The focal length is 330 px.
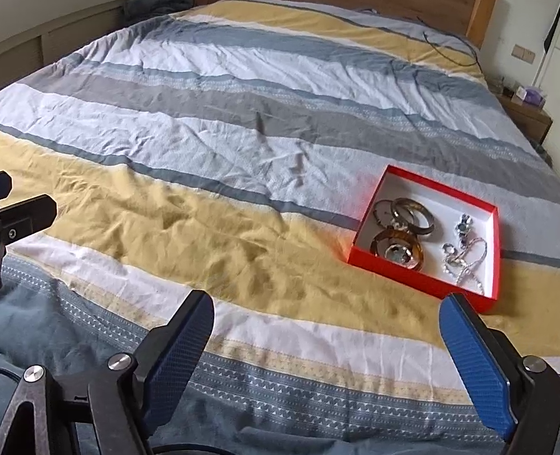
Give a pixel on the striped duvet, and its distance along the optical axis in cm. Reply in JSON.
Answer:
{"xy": [234, 141], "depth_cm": 59.3}

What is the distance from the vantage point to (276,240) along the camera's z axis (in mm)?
424

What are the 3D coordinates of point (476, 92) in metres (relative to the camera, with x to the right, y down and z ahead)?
(0.764, -0.535, 1.062)

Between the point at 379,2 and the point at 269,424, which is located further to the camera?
the point at 379,2

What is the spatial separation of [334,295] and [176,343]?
0.308m

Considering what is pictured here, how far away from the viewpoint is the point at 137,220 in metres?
0.428

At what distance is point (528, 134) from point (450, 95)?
93.8 cm

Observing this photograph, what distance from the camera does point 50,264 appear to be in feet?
1.168

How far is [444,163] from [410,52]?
102.0 cm

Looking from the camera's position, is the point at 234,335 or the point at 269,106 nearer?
the point at 234,335

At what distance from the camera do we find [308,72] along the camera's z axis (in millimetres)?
899

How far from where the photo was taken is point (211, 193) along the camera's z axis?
484 mm

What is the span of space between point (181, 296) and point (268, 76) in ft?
2.279

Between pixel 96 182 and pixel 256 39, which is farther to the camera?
pixel 256 39

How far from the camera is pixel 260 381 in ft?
0.968

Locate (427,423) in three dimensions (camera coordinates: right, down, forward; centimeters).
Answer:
(13.6, 19.7, 26.1)

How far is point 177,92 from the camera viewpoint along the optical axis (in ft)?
2.405

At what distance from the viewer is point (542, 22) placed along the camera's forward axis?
4.139 feet

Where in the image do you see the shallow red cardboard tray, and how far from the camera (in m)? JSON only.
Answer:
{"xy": [495, 249], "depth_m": 0.405}
